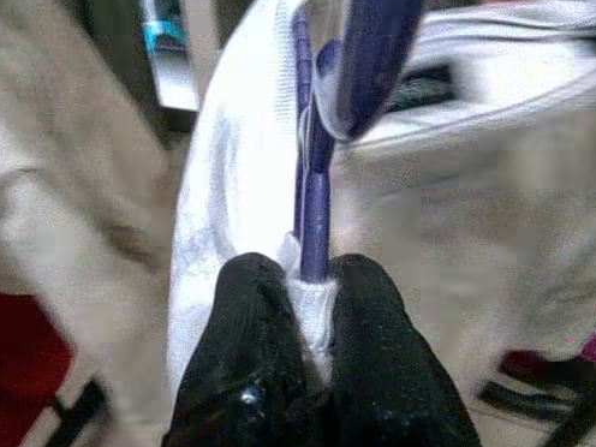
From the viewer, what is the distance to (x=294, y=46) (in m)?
0.131

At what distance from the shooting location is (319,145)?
0.088 meters

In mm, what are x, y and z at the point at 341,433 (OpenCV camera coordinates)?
(6, 27, 63)

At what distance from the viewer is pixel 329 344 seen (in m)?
0.079

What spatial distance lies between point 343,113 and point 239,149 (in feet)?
0.231

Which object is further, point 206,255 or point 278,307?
point 206,255

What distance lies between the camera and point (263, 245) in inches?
4.57

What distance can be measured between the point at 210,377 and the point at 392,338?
0.026m

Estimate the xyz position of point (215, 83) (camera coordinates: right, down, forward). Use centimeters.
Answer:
(-2.6, -4.3, 15.0)

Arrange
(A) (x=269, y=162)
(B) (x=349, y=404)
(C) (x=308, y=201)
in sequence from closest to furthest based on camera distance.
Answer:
(B) (x=349, y=404) → (C) (x=308, y=201) → (A) (x=269, y=162)

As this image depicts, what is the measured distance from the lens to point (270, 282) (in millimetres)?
77

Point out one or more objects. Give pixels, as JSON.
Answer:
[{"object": "purple hanger", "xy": [313, 185]}]

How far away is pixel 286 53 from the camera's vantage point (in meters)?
0.133

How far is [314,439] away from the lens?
0.230 ft

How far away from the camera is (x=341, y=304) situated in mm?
78

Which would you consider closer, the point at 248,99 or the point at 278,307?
the point at 278,307

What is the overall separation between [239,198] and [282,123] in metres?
0.023
